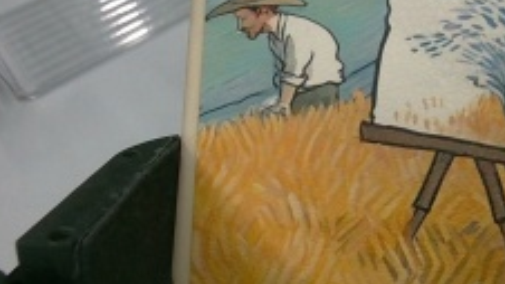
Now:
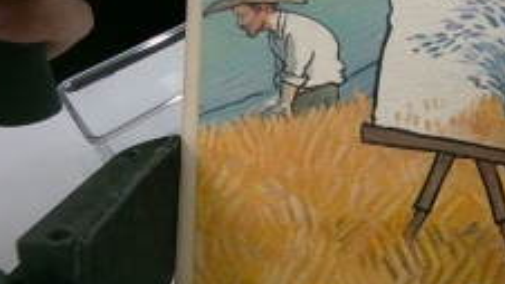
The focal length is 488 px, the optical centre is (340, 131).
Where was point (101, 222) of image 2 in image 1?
on the gripper
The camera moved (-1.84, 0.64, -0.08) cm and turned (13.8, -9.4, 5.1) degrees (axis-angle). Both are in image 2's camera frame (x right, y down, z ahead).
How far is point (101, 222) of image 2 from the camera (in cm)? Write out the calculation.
In image 1: it moves with the camera, so can't triangulate
Estimated depth ≈ 6.3 cm
